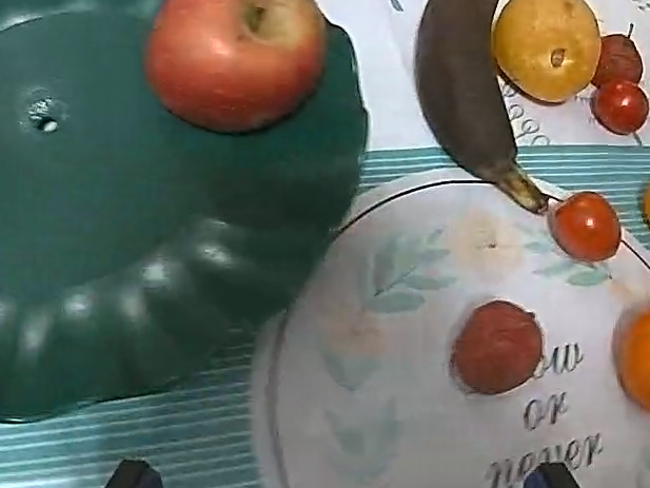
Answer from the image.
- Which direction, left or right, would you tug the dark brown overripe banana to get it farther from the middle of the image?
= right
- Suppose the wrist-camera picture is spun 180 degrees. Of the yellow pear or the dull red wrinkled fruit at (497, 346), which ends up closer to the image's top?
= the dull red wrinkled fruit
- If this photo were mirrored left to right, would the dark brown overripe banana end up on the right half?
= no
